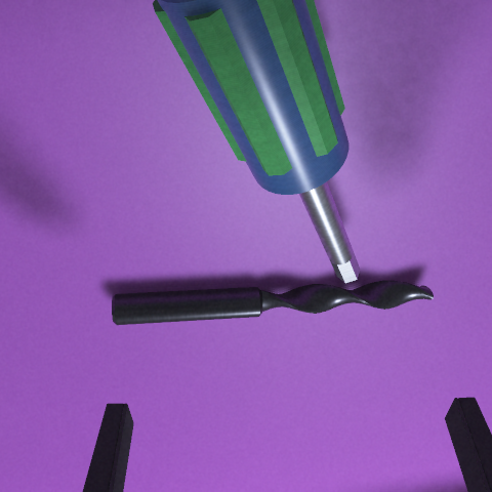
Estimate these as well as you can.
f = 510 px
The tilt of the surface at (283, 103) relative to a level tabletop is 11°.
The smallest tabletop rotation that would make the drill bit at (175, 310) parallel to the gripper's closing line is 6°.
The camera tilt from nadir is 52°.
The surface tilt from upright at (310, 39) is 20°.
